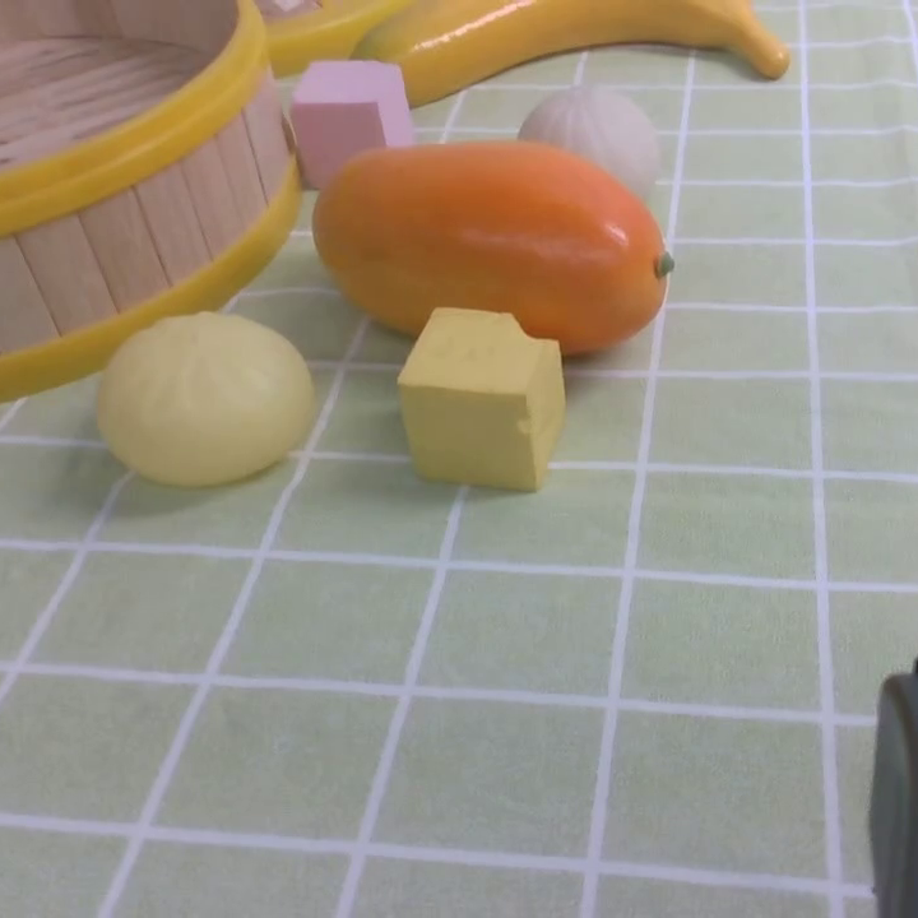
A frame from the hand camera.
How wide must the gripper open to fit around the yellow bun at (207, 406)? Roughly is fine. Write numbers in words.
fifty-seven millimetres
